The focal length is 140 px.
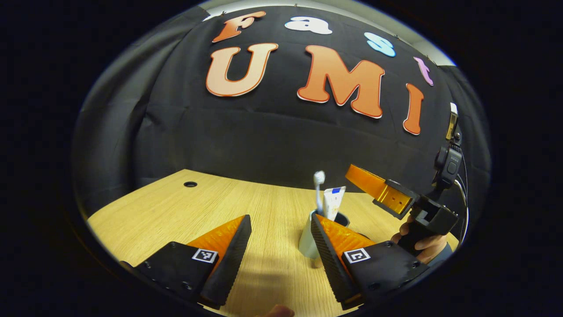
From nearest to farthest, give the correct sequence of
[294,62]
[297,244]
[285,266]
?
[285,266] → [297,244] → [294,62]

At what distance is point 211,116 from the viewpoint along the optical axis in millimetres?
503

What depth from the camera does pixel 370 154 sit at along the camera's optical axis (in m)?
0.535

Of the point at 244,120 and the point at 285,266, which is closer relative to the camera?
the point at 285,266

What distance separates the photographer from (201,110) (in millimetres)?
495

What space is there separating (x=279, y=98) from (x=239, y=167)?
0.352 metres

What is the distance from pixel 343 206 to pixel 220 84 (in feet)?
2.385

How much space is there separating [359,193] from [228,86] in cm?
78.6

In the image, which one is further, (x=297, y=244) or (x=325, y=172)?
(x=325, y=172)

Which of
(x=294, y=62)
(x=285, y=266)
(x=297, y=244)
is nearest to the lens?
(x=285, y=266)

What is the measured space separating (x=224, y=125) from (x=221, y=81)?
0.223 meters

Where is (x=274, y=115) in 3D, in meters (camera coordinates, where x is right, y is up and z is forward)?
(-0.025, 0.200, 0.502)

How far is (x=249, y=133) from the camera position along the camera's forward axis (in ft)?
1.714

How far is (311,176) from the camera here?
0.566m

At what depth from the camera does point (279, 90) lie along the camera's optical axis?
0.474 m

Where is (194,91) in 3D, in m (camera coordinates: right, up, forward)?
(-0.390, 0.359, 0.469)

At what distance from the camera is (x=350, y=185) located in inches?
22.64

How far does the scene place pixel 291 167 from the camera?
55.7 cm

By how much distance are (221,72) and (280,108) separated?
328 millimetres

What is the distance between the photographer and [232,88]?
0.467 metres

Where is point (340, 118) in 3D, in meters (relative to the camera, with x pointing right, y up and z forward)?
(0.235, 0.197, 0.497)

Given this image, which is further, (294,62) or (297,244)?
(294,62)

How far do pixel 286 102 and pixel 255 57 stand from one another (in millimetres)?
285
